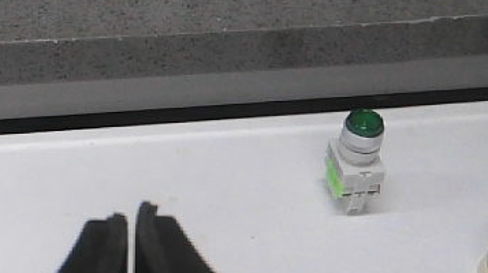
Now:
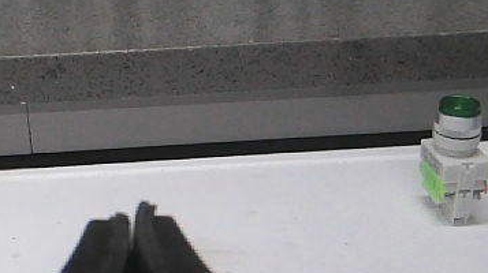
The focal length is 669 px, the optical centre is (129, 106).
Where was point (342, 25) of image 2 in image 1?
[270, 5]
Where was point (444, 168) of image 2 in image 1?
[345, 176]
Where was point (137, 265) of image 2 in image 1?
on the gripper
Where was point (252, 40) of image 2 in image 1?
[181, 27]
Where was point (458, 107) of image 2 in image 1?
[363, 126]
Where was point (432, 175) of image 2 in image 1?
[334, 175]
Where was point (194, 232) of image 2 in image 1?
hidden
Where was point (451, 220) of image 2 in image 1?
[347, 210]
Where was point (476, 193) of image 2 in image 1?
[370, 193]
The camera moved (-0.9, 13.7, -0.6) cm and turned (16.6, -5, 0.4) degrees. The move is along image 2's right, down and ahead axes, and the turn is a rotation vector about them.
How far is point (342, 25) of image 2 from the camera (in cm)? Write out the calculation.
Match in image 1: (270, 5)
Lens distortion: small
With the camera's turn undone = (270, 5) rotated by (-16.6, 5, -0.4) degrees = (332, 199)
Disparity in y = 199 - 25 = 174 px
Pixels from centre = 199 - 106 = 93 px
Depth = (focal length · move down - pixels from centre · move ahead) / disparity = (669 · 13.7 - 93 · (-0.6)) / 174 = (9165.3 - (-55.8)) / 174 = 9221.1 / 174 = 53.0 cm
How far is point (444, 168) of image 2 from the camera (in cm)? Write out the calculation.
Match in image 1: (345, 176)
Lens distortion: small
With the camera's turn undone = (345, 176) rotated by (-16.6, 5, -0.4) degrees = (433, 389)
Disparity in y = 389 - 168 = 221 px
Pixels from centre = 389 - 106 = 283 px
Depth = (focal length · move down - pixels from centre · move ahead) / disparity = (669 · 13.7 - 283 · (-0.6)) / 221 = (9165.3 - (-169.8)) / 221 = 9335.1 / 221 = 42.2 cm
